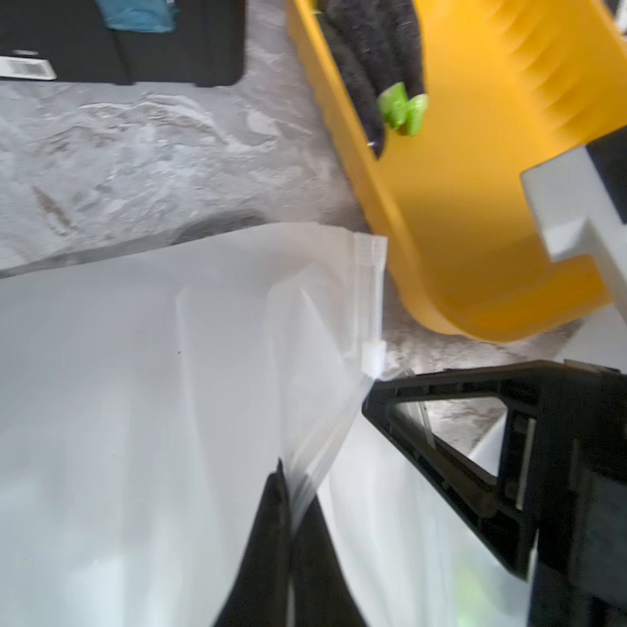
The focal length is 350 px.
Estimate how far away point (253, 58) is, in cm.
32.6
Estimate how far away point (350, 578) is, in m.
0.227
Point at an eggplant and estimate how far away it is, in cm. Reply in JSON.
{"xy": [360, 90], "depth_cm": 28.4}
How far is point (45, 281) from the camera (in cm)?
26.3
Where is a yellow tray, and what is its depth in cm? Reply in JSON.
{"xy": [535, 79], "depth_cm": 34.2}
